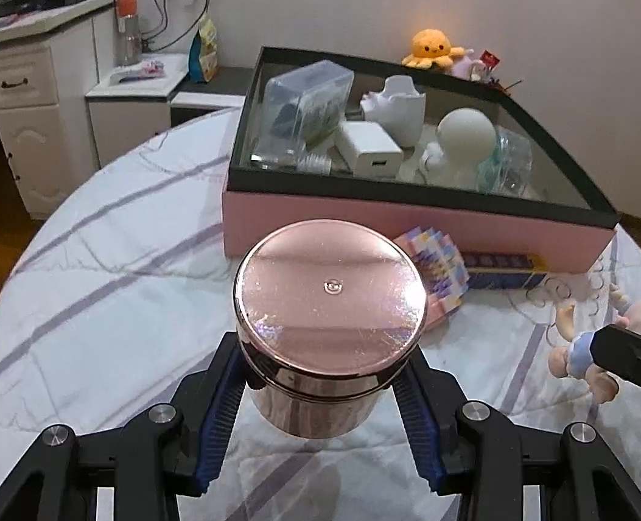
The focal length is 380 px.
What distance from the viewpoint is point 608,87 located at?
4.030 feet

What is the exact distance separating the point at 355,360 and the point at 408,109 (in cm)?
27.7

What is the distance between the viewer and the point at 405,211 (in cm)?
19.6

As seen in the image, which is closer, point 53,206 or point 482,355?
point 482,355

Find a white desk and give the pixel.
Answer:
(18,45)

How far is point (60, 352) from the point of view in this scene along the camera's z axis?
0.484 feet

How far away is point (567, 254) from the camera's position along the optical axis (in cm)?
23.5

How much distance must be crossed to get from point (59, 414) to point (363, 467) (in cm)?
13.6

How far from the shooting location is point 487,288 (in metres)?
0.227

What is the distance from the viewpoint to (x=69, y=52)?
2.545ft

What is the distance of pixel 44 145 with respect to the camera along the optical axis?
2.924 feet

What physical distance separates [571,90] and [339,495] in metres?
1.811

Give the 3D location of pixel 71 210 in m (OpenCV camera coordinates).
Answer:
(-0.171, -0.032, 0.215)

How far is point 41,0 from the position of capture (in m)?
0.699

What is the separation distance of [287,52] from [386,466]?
0.360 m

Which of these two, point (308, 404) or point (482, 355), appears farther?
point (482, 355)

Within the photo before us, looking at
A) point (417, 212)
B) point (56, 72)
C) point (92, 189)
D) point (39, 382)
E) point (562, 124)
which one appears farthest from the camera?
point (562, 124)

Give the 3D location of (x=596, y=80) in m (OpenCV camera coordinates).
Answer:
(1.270, -0.800, 1.218)
